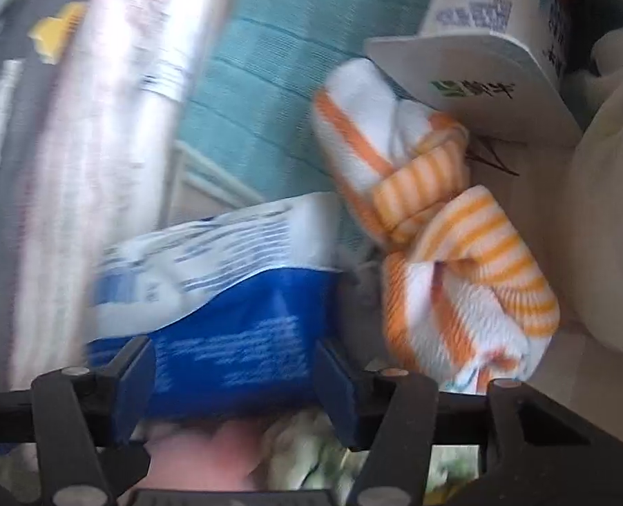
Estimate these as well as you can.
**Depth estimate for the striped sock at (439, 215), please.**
approximately 6.4 inches

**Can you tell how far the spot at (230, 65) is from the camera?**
approximately 10.7 inches

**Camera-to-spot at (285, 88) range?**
approximately 9.8 inches

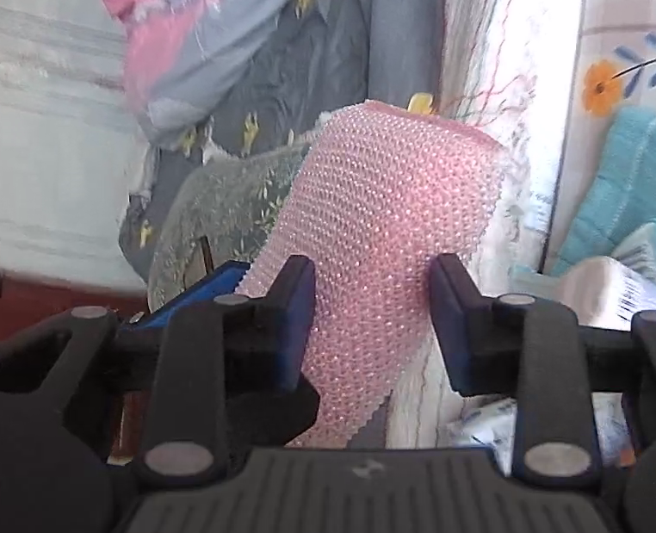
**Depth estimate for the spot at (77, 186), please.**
approximately 105.5 inches

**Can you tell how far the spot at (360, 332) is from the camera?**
approximately 5.4 inches

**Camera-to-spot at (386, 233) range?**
approximately 5.3 inches

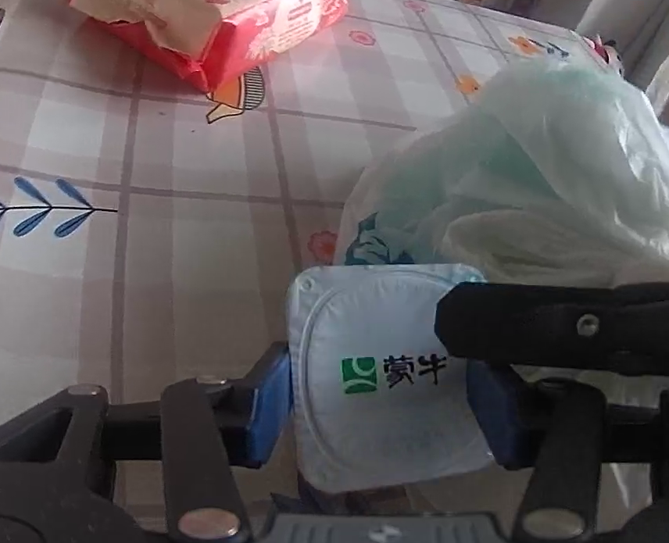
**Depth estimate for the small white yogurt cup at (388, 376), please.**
approximately 5.8 inches

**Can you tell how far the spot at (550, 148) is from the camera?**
approximately 7.9 inches

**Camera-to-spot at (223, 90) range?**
approximately 12.6 inches

